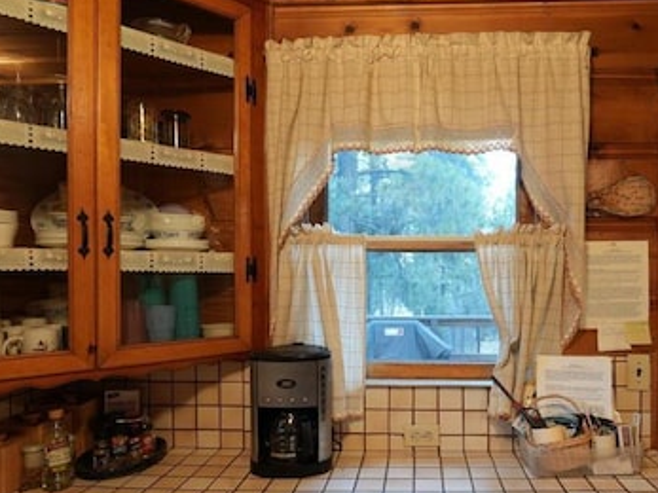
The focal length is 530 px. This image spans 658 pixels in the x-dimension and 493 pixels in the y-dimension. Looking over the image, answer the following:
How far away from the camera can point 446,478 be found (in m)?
1.35

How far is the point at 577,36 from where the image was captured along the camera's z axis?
1492 millimetres

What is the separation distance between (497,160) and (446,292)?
444 millimetres

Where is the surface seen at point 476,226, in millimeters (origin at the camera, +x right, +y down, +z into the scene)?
(467, -60, 1614)

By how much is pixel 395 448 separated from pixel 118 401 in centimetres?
84

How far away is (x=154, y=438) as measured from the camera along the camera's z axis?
5.25 feet

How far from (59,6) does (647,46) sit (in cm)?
154

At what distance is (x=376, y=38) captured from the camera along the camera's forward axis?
1599 millimetres

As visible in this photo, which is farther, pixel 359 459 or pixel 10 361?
pixel 359 459

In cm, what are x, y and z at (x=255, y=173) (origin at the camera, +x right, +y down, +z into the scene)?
(-20, -20, 158)

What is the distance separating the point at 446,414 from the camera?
1568 millimetres

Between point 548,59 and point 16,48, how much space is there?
4.40 feet

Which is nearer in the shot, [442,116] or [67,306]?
[67,306]

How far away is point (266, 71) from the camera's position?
1640mm

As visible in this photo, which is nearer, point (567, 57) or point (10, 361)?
point (10, 361)

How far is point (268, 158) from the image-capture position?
160 centimetres

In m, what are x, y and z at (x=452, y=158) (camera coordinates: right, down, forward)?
(0.39, -0.27, 1.65)

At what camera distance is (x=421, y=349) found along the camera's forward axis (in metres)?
1.66

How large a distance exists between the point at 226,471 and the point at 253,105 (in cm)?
102

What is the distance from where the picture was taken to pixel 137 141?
142 cm

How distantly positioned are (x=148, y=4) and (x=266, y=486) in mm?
1259
